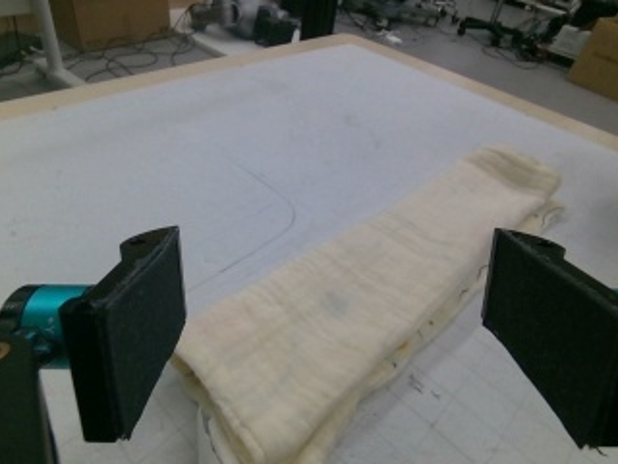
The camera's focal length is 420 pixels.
The picture puts the cloth at <367, 298> at a depth of 0.21 meters.
Comparing the spot at <157, 103> and the spot at <528, 335>, the smaller distance from the camera belongs to the spot at <528, 335>.
From the lens, the spot at <566, 29> is about 2.90 meters away.
